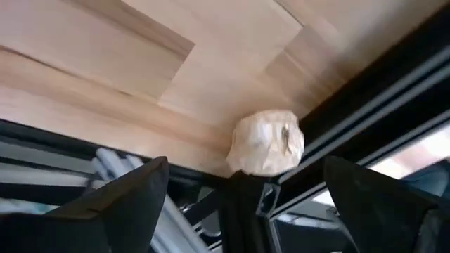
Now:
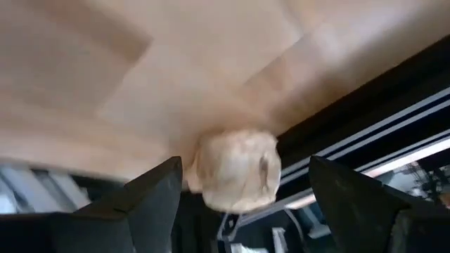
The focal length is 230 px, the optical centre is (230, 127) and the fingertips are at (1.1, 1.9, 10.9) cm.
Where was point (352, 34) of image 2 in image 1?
[346, 24]
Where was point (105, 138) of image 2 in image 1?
[166, 124]
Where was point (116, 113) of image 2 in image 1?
[173, 102]
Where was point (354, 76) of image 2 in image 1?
[360, 56]
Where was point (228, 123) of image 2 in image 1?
[258, 105]
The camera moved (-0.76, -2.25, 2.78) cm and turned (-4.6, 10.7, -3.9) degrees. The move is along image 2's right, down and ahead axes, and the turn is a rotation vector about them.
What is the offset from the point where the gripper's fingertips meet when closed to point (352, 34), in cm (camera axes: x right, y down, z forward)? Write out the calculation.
Same point in image 1: (346, 24)
Lens distortion: small
Corrected for the turn = (346, 24) rotated by (4.6, -10.7, 3.9) degrees = (306, 16)
Parallax in x = 306 − 352 = -46 px
Pixels from centre = 306 − 230 = 76 px
Depth = (focal length × move right − pixels from centre × move ahead) / parallax = (230 × (-0.76) − 76 × 2.78) / (-46) = (-174.8 − 211.28) / (-46) = -386.08 / (-46) = 8.4 cm
Right of the camera = (x − centre x) × depth / focal length = (352 − 230) × 8.4 / 230 = 4.5 cm
Down from the camera = (y − centre y) × depth / focal length = (34 − 127) × 8.4 / 230 = -3.4 cm
Offset = (right, down, depth) − fingertips = (4.5, -3.4, 8.4) − (1.1, 1.9, 10.9) = (3.4, -5.3, -2.5) cm
Between the fingers? no
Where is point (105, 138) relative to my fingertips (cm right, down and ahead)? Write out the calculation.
Same point in image 1: (166, 124)
Lens distortion: small
Corrected for the turn = (166, 124) rotated by (4.6, -10.7, 3.9) degrees = (117, 98)
Parallax in y = 98 − 138 = -40 px
Pixels from centre = 98 − 127 = -29 px
Depth = (focal length × move down − pixels from centre × move ahead) / parallax = (230 × (-2.25) − (-29) × 2.78) / (-40) = (-517.5 − (-80.62)) / (-40) = -436.88 / (-40) = 10.9 cm
Right of the camera = (x − centre x) × depth / focal length = (105 − 230) × 10.9 / 230 = -5.9 cm
Down from the camera = (y − centre y) × depth / focal length = (138 − 127) × 10.9 / 230 = 0.5 cm
Offset = (right, down, depth) − fingertips = (-5.9, 0.5, 10.9) − (1.1, 1.9, 10.9) = (-7.0, -1.4, 0.0) cm
Between the fingers? no
